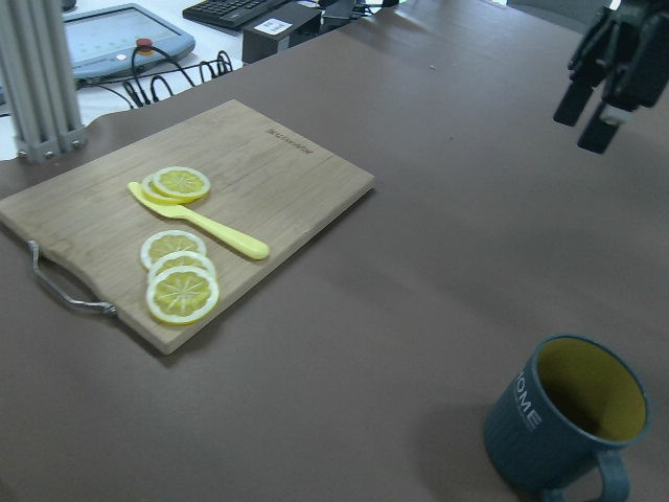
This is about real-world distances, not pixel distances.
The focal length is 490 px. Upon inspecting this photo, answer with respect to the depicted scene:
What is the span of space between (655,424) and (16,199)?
2.072 ft

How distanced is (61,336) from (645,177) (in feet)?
2.684

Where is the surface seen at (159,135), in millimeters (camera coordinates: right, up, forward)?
(-211, 142, 583)

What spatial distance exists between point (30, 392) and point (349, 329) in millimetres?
256

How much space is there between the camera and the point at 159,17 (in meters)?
1.038

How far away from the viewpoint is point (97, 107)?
0.803 metres

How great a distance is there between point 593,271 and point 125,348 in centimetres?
50.7

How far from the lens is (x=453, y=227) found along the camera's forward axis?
58.4 centimetres

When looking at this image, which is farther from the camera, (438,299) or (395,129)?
(395,129)

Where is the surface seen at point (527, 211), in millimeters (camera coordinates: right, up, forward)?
(251, 55, 634)

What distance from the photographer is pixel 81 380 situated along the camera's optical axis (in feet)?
1.213

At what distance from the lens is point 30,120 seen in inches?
19.61

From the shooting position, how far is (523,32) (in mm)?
1166

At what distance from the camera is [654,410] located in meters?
0.443

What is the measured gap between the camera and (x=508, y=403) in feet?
1.176

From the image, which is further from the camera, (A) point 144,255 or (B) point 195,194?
(B) point 195,194

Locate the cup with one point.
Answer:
(564,429)

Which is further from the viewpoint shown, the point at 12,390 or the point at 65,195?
the point at 65,195
